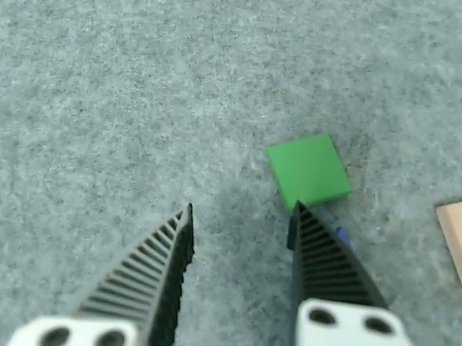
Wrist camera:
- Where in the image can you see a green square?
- [308, 171]
